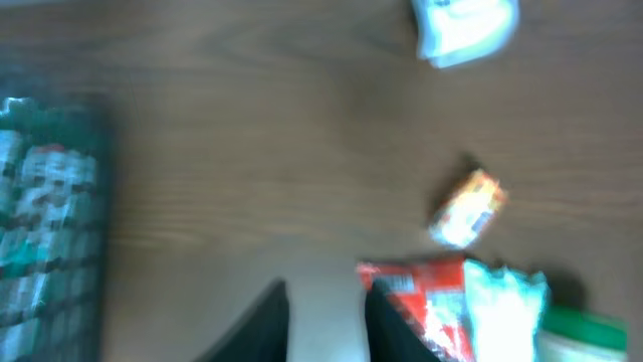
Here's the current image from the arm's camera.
Q1. Along the gripper's forward direction, how far do the fingertips have left to the small orange packet at (466,207)?
A1. 19.4 cm

Q2. Along the gripper's forward direction, how far do the fingertips have left to the red snack bag at (421,302)?
A2. 15.7 cm

Q3. Is the gripper to the left of the red snack bag at (421,302) in the image?
A3. yes

Q4. Which way must you shift to be aligned with the small orange packet at (466,207): left or right?
A4. right

Q5. up/down in my cam frame to face the red snack bag at (421,302)
A5. down

